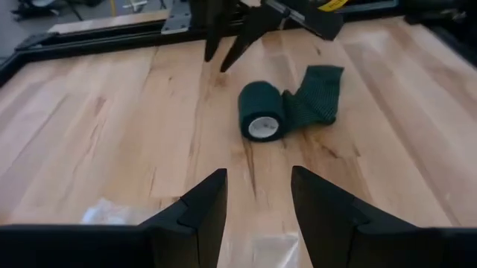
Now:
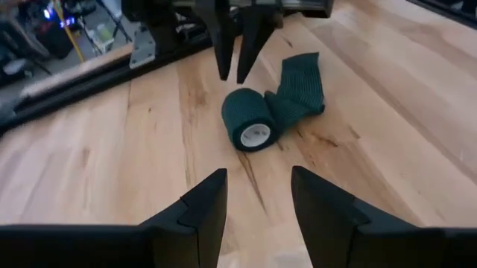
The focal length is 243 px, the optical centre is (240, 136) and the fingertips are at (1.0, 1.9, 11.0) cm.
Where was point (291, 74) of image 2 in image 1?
[312, 81]
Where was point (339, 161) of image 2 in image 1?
[335, 172]
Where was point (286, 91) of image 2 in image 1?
[304, 95]
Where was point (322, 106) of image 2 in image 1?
[333, 118]
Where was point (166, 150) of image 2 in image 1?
[177, 119]
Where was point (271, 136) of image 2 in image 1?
[278, 132]
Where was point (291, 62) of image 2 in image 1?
[315, 70]
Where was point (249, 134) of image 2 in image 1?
[257, 124]
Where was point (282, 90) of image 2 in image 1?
[300, 93]
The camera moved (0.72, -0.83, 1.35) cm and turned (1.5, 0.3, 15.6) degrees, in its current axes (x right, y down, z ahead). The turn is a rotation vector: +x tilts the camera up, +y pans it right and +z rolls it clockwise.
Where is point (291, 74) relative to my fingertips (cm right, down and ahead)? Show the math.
In image 1: (312, 81)
Lens distortion: small
Corrected for the turn = (312, 81) rotated by (-1.5, -0.3, -15.6) degrees = (294, 71)
Parallax in x = 294 − 291 = 3 px, too small to triangulate
Depth ≈ 30.5 cm
Right of the camera = (x − centre x) × depth / focal length = (291 − 240) × 30.5 / 243 = 6.4 cm
Down from the camera = (y − centre y) × depth / focal length = (74 − 136) × 30.5 / 243 = -7.8 cm
From the fingertips = (right, down, depth) − fingertips = (6.4, -7.8, 30.5) − (1.0, 1.9, 11.0) = (5.4, -9.7, 19.5) cm
Would closing now pinch that exact spot? no
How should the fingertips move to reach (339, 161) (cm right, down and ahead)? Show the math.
In image 1: (335, 172)
Lens distortion: small
Corrected for the turn = (335, 172) rotated by (-1.5, -0.3, -15.6) degrees = (341, 152)
Parallax in y = 152 − 161 = -9 px, too small to triangulate
Depth ≈ 22.6 cm
Right of the camera = (x − centre x) × depth / focal length = (339 − 240) × 22.6 / 243 = 9.2 cm
Down from the camera = (y − centre y) × depth / focal length = (161 − 136) × 22.6 / 243 = 2.3 cm
From the fingertips = (right, down, depth) − fingertips = (9.2, 2.3, 22.6) − (1.0, 1.9, 11.0) = (8.2, 0.4, 11.6) cm
Would closing now pinch that exact spot? no
